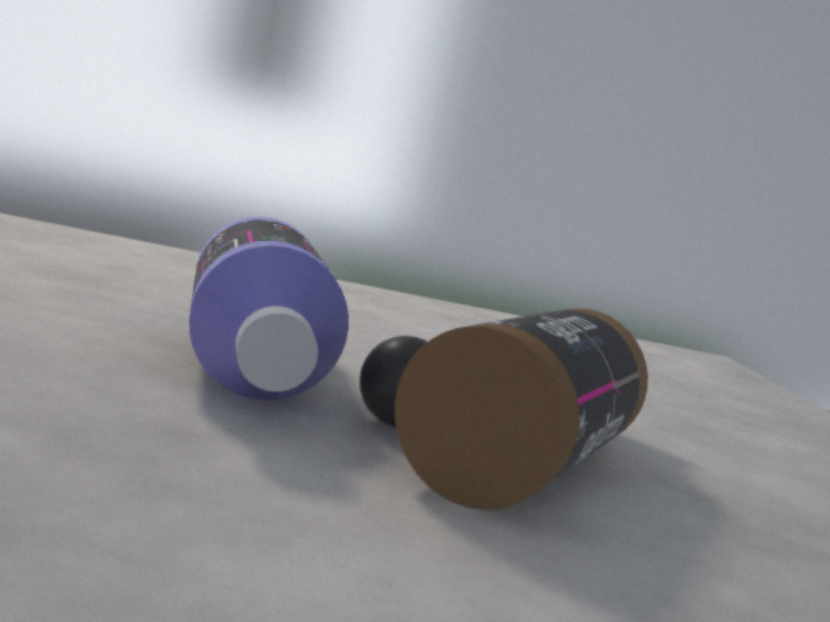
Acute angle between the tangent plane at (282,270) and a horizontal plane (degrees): 33°
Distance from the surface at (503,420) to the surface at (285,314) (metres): 0.09 m
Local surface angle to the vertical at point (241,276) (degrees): 41°
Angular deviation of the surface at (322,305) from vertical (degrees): 32°
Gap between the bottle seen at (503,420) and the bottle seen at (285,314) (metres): 0.03 m
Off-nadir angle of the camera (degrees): 81°
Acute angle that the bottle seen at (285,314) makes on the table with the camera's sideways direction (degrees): 78°
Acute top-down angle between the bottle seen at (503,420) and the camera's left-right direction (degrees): 63°
